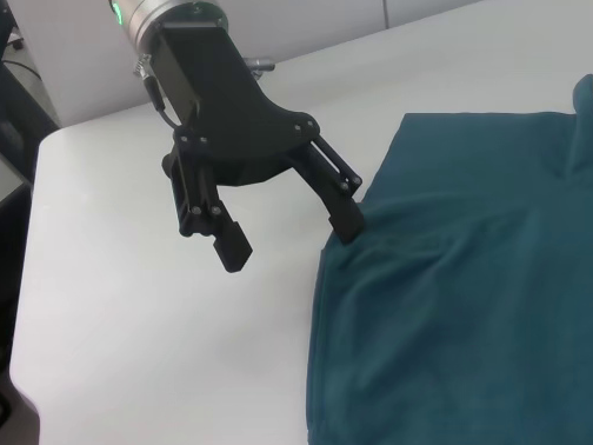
[request] Find the distance between the spot at (15, 44) and the camera. (Unit: inches)
[reply] Approximately 69.4 inches.
[request] How much distance separates the camera from the spot at (353, 97) (inches)?
[reply] Approximately 28.1 inches.
[request] The spot at (347, 382) and the spot at (367, 82): which one is nearer to the camera?
[reply] The spot at (347, 382).
[request] At what distance from the camera does the spot at (412, 143) appear (inches)?
[reply] Approximately 24.0 inches.
[request] I want to know how far the spot at (259, 26) is from the camera. (Unit: inches)
[reply] Approximately 32.0 inches.
